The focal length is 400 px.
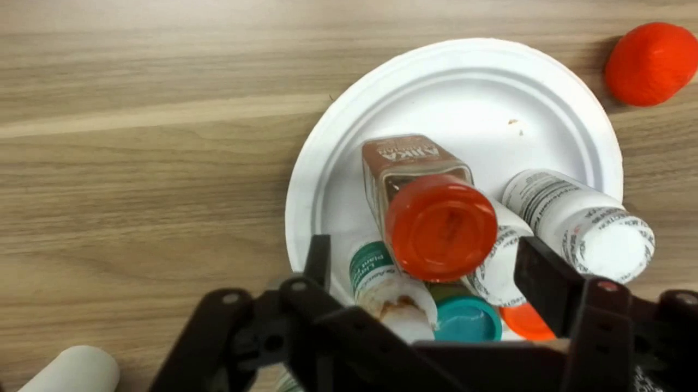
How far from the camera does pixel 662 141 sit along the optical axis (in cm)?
26.9

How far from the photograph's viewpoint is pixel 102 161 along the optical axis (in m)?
0.246

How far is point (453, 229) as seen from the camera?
0.157m

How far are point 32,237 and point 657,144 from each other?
1.365 ft

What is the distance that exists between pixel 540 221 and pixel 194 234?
0.701 feet

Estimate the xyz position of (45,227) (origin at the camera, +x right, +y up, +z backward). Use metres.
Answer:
(-0.195, -0.019, -0.256)

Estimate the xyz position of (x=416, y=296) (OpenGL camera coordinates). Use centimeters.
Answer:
(3.3, -5.1, -20.4)

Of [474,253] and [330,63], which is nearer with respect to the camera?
[474,253]

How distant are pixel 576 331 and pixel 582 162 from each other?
198 millimetres

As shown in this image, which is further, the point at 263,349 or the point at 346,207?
the point at 346,207

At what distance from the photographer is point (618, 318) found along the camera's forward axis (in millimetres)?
96

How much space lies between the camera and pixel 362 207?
10.44 inches

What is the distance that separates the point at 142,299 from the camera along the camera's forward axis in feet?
0.908

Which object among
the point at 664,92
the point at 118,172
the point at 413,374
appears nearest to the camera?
the point at 413,374

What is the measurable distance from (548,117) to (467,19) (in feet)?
0.258

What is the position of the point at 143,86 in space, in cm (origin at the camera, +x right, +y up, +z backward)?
(-12.1, 6.5, -23.4)

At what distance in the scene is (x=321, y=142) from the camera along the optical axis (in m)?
0.230

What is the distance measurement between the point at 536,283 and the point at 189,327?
0.117 meters

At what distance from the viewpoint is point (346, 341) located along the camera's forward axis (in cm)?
8.8

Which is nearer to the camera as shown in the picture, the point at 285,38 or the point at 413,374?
the point at 413,374

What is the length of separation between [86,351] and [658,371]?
32.4 cm

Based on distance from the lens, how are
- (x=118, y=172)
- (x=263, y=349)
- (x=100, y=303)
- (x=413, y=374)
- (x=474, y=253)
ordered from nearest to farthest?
(x=413, y=374)
(x=263, y=349)
(x=474, y=253)
(x=118, y=172)
(x=100, y=303)

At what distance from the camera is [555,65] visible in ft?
0.753
